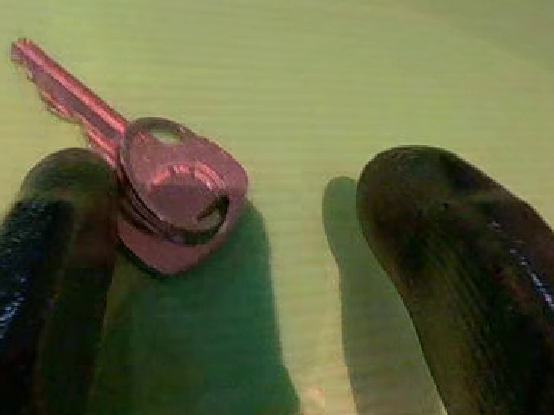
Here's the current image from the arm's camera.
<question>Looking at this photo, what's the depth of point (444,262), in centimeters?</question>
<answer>Around 8.0 cm.</answer>
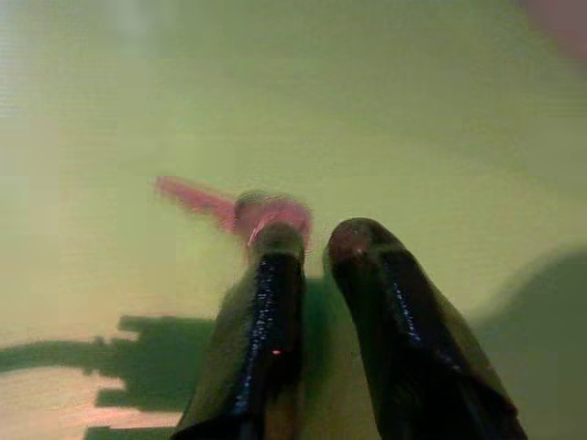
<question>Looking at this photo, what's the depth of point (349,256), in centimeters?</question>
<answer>Around 8.9 cm.</answer>
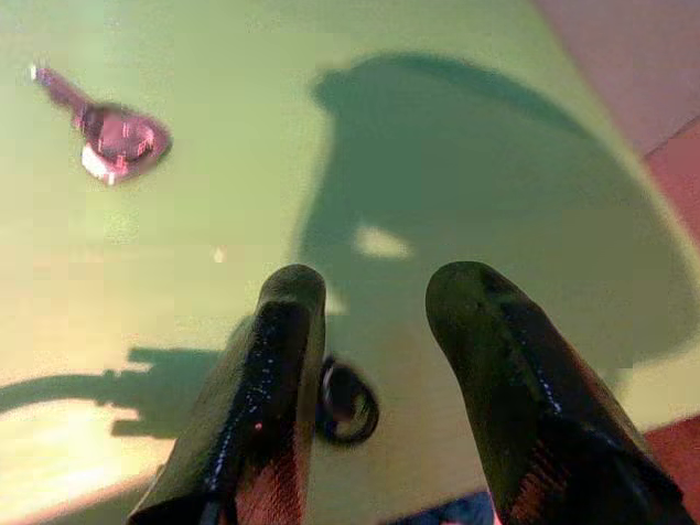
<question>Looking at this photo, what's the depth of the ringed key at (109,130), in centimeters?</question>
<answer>Around 14.4 cm.</answer>
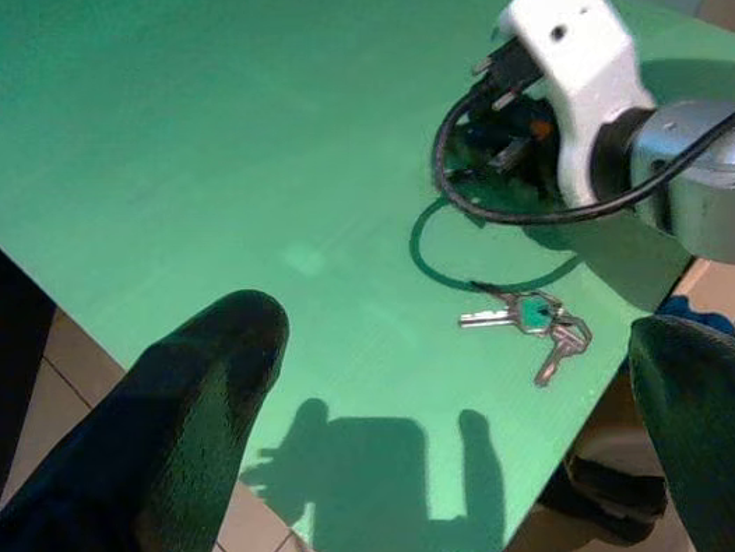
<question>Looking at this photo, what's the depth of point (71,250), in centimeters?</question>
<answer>Around 32.8 cm.</answer>
